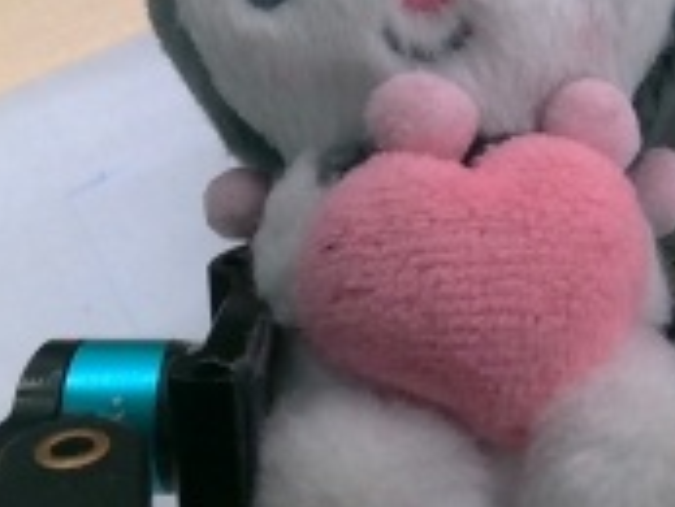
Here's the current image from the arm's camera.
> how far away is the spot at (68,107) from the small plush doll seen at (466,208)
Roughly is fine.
I get 25 centimetres.
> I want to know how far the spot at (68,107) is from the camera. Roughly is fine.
28 centimetres or so.
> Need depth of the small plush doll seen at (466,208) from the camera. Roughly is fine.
Its depth is about 6 centimetres.
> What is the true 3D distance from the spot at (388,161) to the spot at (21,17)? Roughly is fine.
Roughly 30 centimetres in a straight line.
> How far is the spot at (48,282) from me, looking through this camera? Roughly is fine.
I'd say 25 centimetres.
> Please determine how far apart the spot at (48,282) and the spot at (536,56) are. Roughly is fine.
My estimate is 21 centimetres.
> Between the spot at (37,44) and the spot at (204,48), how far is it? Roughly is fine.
They're about 27 centimetres apart.
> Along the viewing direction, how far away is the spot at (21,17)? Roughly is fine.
About 32 centimetres from the camera.
